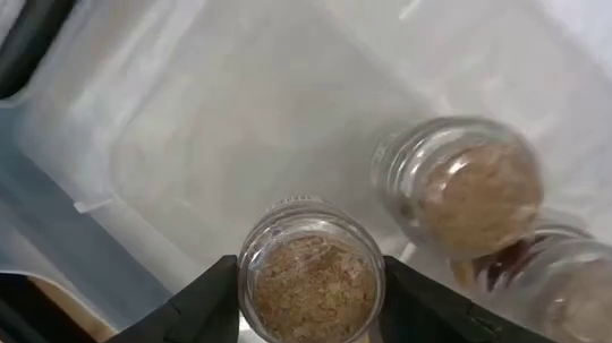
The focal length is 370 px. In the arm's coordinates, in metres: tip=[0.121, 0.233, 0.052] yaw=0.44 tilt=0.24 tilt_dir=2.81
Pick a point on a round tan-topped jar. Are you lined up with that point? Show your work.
Round tan-topped jar: at (308, 290)
Spot straight below the gripper: (309, 271)
Error right in the picture ≈ 0.002 m
Error up in the picture ≈ 0.004 m
Picture right, in the arm's axes = (cos(yaw), sin(yaw)) = (cos(0.44), sin(0.44)) = (0.905, 0.426)
Picture up, in the arm's axes = (-sin(yaw), cos(yaw)) = (-0.426, 0.905)
Move = error right × picture right + error up × picture up = 0.002 × (0.905, 0.426) + 0.004 × (-0.426, 0.905) = (0.000, 0.004) m
New position = tip + move = (0.121, 0.233) + (0.000, 0.004) = (0.121, 0.237) m
Distance to move = √(0.000² + 0.004²) = 0.004 m
Lined up (within 0.02 m)? 0.004 < 0.02, so yes
